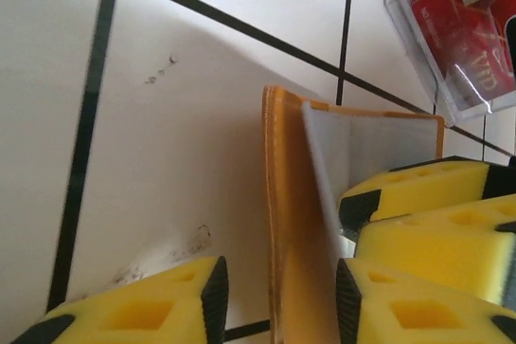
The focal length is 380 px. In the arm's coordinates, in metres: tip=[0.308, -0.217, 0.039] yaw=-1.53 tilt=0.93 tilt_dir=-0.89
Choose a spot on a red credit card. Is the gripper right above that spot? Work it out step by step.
Red credit card: at (462, 12)
Spot straight below the gripper: (208, 252)
Gap right in the image ≈ 0.132 m
Gap up in the image ≈ 0.102 m
Image right, in the arm's axes = (cos(yaw), sin(yaw)) = (cos(-1.53), sin(-1.53)) = (0.041, -0.999)
Image up, in the arm's axes = (-sin(yaw), cos(yaw)) = (0.999, 0.041)
Move = gap right * image right + gap up * image up = 0.132 * (0.041, -0.999) + 0.102 * (0.999, 0.041) = (0.107, -0.128) m
New position = tip + move = (0.308, -0.217) + (0.107, -0.128) = (0.415, -0.345) m
Distance to move = sqrt(0.107^2 + (-0.128)^2) = 0.167 m
Lined up (within 0.02 m)? 0.167 >= 0.02, so no
